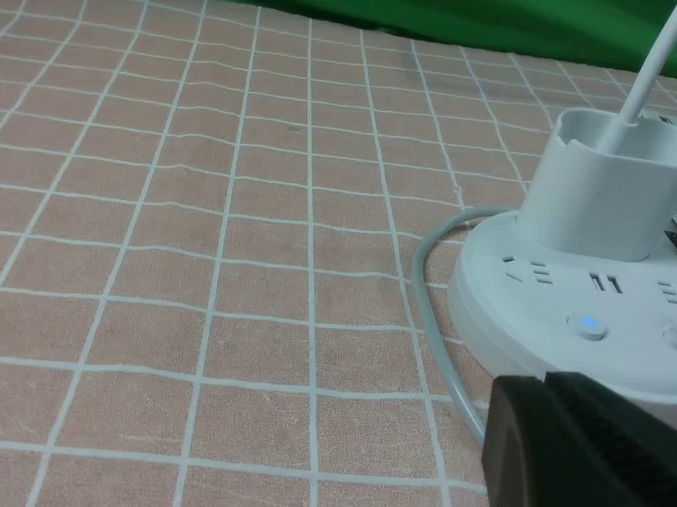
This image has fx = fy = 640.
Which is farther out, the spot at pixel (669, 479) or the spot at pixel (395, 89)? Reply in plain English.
Of the spot at pixel (669, 479) and the spot at pixel (395, 89), the one with the larger depth is the spot at pixel (395, 89).

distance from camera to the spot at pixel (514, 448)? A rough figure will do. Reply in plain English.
Looking through the camera, the spot at pixel (514, 448) is about 10 cm away.

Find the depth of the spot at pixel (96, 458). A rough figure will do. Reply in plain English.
The estimated depth of the spot at pixel (96, 458) from the camera is 24 cm.

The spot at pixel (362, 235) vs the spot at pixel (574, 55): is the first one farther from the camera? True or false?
false

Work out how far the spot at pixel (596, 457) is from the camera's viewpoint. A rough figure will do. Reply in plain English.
The distance between the lens and the spot at pixel (596, 457) is 9 cm.

